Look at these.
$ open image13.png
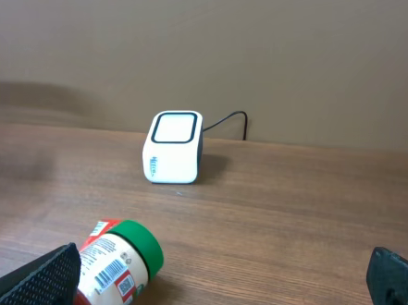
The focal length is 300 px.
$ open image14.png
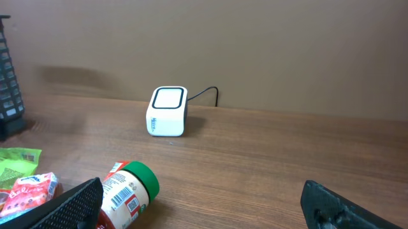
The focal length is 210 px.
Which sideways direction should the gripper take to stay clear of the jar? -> Right
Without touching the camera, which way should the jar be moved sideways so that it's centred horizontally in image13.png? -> Right
